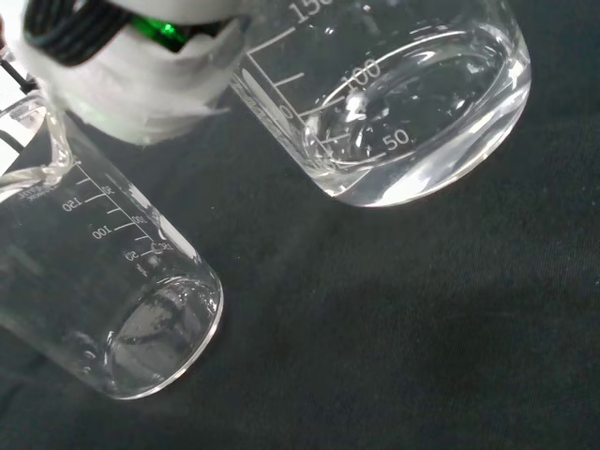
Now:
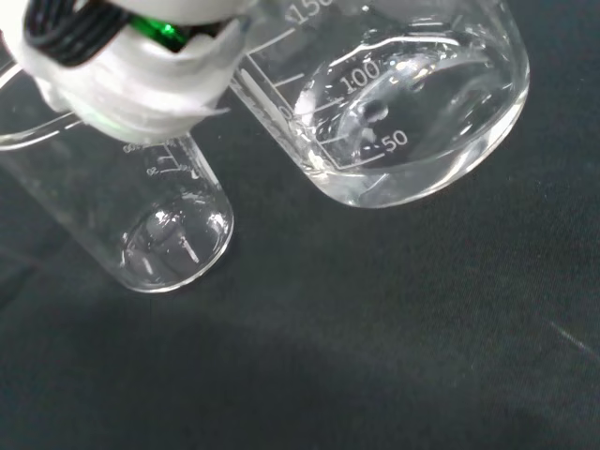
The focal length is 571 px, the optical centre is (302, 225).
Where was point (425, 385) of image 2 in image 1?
out of view
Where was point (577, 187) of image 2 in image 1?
out of view
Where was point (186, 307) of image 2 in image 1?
[170, 411]
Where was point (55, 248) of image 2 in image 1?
[43, 358]
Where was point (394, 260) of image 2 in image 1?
[407, 317]
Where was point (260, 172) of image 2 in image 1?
[252, 237]
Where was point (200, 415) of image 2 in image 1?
out of view
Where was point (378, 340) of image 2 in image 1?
[396, 428]
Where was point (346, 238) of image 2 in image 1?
[349, 298]
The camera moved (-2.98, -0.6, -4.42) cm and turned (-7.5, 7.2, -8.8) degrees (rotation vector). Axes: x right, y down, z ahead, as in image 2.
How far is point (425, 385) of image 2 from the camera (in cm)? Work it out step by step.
In image 1: out of view, so can't triangulate
Depth by eye ~ 19.6 cm
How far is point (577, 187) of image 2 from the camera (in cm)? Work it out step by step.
In image 1: out of view, so can't triangulate
Depth by eye ~ 22.9 cm
